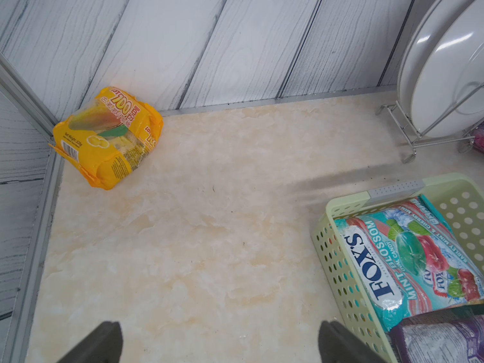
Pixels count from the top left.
Left or right: where is the basket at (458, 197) relative to the jaws?
[A] left [B] right
Answer:
[B] right
What's the approach distance from the fingertips to the basket?
[A] 13.6 centimetres [B] 21.4 centimetres [C] 33.5 centimetres [D] 52.6 centimetres
Answer:
[B] 21.4 centimetres
